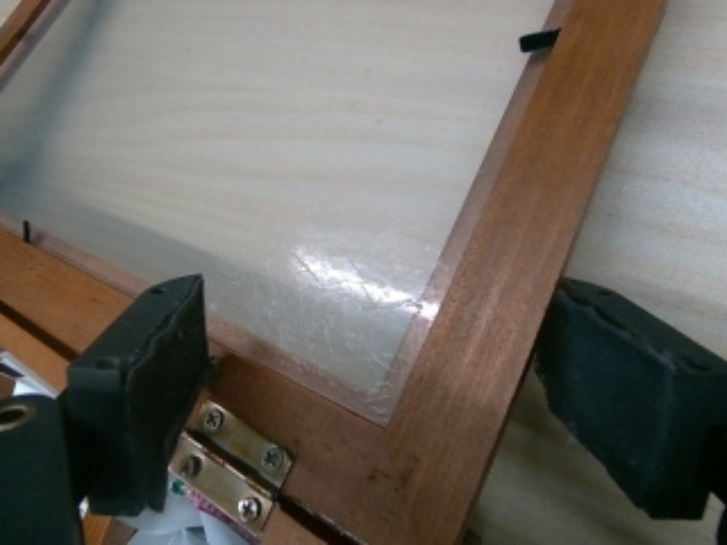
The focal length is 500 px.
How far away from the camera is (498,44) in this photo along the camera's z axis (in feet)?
0.492

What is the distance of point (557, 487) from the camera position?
0.116 m

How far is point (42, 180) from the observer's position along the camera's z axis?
8.73 inches

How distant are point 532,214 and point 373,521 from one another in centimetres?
6.1

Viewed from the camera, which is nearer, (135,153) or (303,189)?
(303,189)

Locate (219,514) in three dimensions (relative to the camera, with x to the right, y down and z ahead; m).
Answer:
(-0.028, 0.047, 0.094)

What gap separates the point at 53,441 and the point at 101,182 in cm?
18.1

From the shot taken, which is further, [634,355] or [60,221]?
[60,221]

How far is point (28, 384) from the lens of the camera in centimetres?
12.6

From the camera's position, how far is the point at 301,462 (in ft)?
0.289

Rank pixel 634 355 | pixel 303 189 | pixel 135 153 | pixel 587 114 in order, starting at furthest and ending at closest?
1. pixel 135 153
2. pixel 303 189
3. pixel 587 114
4. pixel 634 355

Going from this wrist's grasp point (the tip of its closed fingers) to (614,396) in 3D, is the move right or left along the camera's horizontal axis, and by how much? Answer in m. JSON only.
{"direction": "right", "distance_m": 0.036}

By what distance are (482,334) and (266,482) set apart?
1.84 inches

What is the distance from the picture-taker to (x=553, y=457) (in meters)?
0.118

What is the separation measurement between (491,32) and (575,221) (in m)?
0.088

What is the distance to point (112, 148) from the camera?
8.16 inches

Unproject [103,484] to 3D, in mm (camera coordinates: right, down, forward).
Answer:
(-35, 28, 63)

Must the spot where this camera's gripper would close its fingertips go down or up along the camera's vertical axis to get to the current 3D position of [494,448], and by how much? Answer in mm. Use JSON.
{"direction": "down", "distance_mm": 23}

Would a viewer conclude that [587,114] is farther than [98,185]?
No

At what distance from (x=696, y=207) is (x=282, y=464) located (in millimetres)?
110

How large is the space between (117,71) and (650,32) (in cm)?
21.3

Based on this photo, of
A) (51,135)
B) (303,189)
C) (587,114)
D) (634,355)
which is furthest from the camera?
(51,135)

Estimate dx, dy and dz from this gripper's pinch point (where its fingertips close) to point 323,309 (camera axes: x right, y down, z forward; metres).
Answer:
(-0.013, 0.005, 0.036)

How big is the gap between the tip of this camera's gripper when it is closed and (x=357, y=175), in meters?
0.057

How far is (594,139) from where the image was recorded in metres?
0.097

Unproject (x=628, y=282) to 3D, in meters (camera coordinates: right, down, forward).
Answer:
(0.063, 0.002, 0.122)

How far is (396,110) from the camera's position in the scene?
0.157 m
